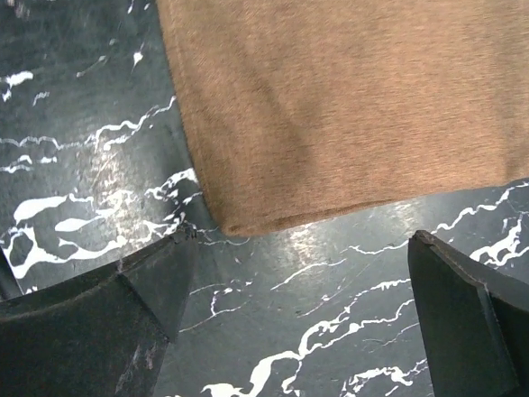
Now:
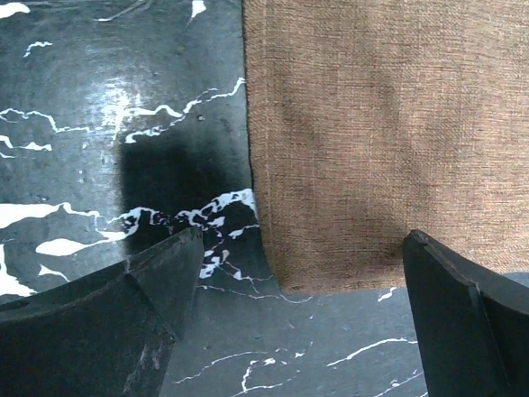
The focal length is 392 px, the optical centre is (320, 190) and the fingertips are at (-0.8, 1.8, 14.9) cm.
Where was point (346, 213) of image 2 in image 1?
[258, 174]
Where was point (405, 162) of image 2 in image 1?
[291, 134]
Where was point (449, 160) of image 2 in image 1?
[317, 127]
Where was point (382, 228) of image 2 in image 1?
[283, 180]
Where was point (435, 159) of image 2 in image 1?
[309, 128]
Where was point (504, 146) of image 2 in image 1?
[355, 113]
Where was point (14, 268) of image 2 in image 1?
[43, 242]
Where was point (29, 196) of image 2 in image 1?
[46, 192]
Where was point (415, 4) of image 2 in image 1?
[274, 33]
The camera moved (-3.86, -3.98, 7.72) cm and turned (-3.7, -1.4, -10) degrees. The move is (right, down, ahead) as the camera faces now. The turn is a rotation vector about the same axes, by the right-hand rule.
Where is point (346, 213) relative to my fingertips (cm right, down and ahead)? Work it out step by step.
Same point in image 1: (258, 174)
Lens distortion: small
Corrected for the turn = (258, 174) rotated by (3.7, 1.4, 10) degrees = (273, 139)
Shift in y = 139 - 213 = -74 px
Pixels from centre = 139 - 190 = -51 px
Depth = (focal length · move down - pixels from centre · move ahead) / shift = (392 · (-3.98) - (-51) · 7.72) / (-74) = (-1560.16 - (-393.72)) / (-74) = -1166.44 / (-74) = 15.8 cm
Right of the camera = (x - centre x) · depth / focal length = (346 - 320) · 15.8 / 392 = 1.0 cm
Down from the camera = (y - centre y) · depth / focal length = (213 - 190) · 15.8 / 392 = 0.9 cm
Offset = (right, down, depth) - fingertips = (1.0, 0.9, 15.8) - (-0.8, 1.8, 14.9) = (1.8, -0.9, 0.9) cm
Between the fingers? maybe
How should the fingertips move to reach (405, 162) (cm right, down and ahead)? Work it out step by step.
Same point in image 1: (291, 134)
Lens distortion: small
Corrected for the turn = (291, 134) rotated by (3.7, 1.4, 10) degrees = (313, 105)
Shift in x = 313 - 405 = -92 px
Pixels from centre = 313 - 320 = -7 px
Depth = (focal length · move right - pixels from centre · move ahead) / shift = (392 · (-3.86) - (-7) · 7.72) / (-92) = (-1513.12 - (-54.04)) / (-92) = -1459.08 / (-92) = 15.9 cm
Right of the camera = (x - centre x) · depth / focal length = (405 - 320) · 15.9 / 392 = 3.4 cm
Down from the camera = (y - centre y) · depth / focal length = (162 - 190) · 15.9 / 392 = -1.1 cm
Offset = (right, down, depth) - fingertips = (3.4, -1.1, 15.9) - (-0.8, 1.8, 14.9) = (4.2, -2.9, 1.0) cm
Between the fingers? no
